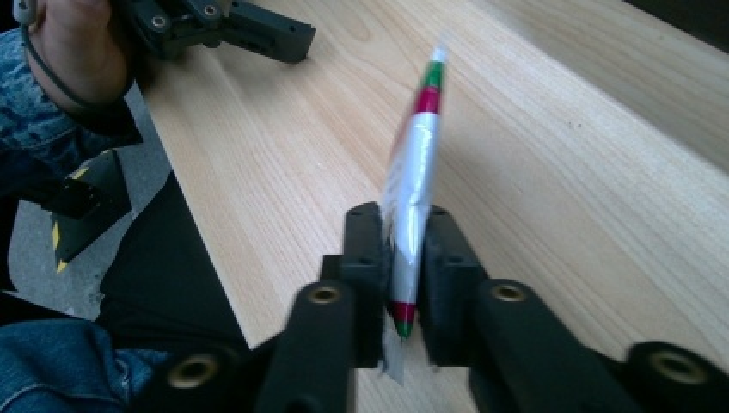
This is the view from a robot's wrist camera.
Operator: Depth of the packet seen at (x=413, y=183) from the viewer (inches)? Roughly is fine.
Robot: ~3 in
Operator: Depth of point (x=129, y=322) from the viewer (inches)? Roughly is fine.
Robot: ~11 in
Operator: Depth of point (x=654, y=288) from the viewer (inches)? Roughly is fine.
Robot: ~4 in
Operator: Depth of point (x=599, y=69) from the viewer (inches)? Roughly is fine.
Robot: ~5 in
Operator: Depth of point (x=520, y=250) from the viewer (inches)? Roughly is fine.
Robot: ~5 in
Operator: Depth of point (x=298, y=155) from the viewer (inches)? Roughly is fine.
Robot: ~7 in
